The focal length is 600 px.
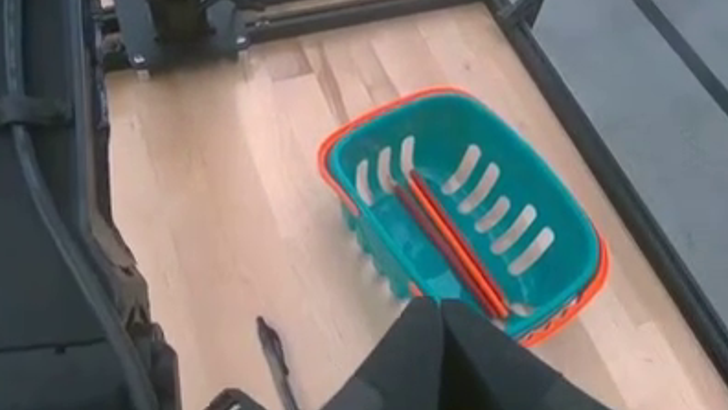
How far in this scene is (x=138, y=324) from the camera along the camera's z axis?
22.9 centimetres

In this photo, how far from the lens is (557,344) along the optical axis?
0.530 meters

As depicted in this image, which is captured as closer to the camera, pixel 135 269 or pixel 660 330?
pixel 135 269

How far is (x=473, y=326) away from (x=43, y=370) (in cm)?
17.5

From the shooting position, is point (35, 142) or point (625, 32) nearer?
point (35, 142)

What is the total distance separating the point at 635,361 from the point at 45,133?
0.502 m

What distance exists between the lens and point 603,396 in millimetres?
508

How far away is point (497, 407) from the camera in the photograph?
6.7 centimetres

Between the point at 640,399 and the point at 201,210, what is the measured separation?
435mm

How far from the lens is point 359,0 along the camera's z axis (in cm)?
72.1

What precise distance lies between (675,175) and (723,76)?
1.675 ft

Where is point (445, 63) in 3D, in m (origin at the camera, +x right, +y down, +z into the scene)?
(0.095, -0.163, 0.700)

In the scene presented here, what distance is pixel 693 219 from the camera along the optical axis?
5.493 feet

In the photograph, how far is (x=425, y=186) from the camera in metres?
0.595

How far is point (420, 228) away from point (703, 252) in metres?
1.375

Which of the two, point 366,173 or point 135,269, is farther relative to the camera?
point 366,173

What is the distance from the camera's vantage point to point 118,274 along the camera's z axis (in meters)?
0.226

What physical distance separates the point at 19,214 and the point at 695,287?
0.557 metres

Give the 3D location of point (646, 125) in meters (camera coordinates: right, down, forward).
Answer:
(0.879, -0.246, 1.844)

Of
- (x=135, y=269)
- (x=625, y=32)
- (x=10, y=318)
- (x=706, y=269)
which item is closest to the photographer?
(x=10, y=318)

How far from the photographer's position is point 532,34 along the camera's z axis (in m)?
0.716

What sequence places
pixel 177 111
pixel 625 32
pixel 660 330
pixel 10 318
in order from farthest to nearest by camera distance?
pixel 625 32 > pixel 177 111 > pixel 660 330 > pixel 10 318

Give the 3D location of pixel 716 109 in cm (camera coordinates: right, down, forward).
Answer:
(114.4, -31.1, 191.3)
